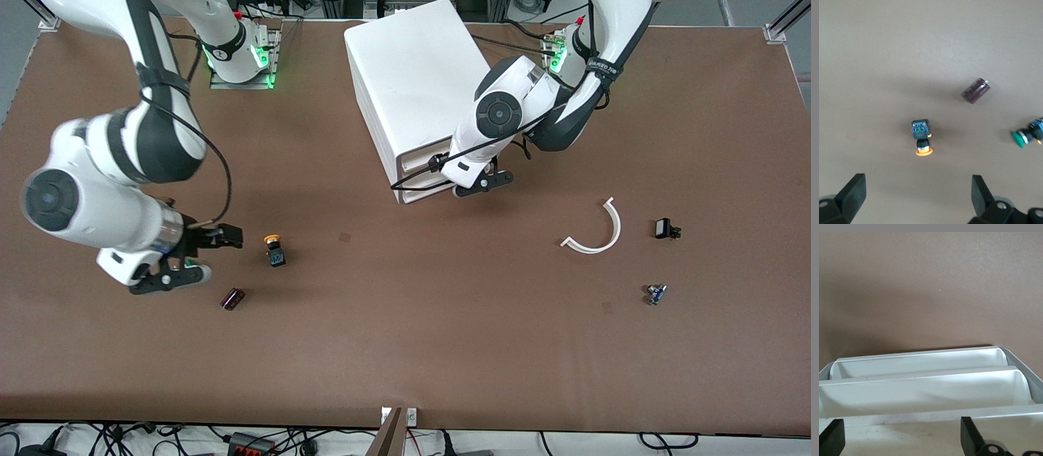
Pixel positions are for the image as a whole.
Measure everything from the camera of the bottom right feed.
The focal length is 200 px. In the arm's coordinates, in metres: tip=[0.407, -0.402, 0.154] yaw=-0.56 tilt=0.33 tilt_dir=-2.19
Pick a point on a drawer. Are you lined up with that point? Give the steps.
Drawer: at (919, 393)
Going straight down, the gripper lands at: (904, 414)
Error right in the picture ≈ 0.013 m
Error up in the picture ≈ -0.028 m (measured parallel to the ground, though from here the point appears above the landing spot)
Picture right, in the arm's axes = (cos(yaw), sin(yaw)) = (cos(-0.56), sin(-0.56)) = (0.847, -0.531)
Picture up, in the arm's axes = (-sin(yaw), cos(yaw)) = (0.531, 0.847)
Move = error right * picture right + error up * picture up = 0.013 * (0.847, -0.531) + (-0.028) * (0.531, 0.847) = (-0.004, -0.031) m
Goal = tip + move = (0.407, -0.402) + (-0.004, -0.031) = (0.403, -0.433) m
Distance to move = sqrt((-0.004)^2 + (-0.031)^2) = 0.031 m
Lined up (within 0.02 m)? 0.031 >= 0.02, so no
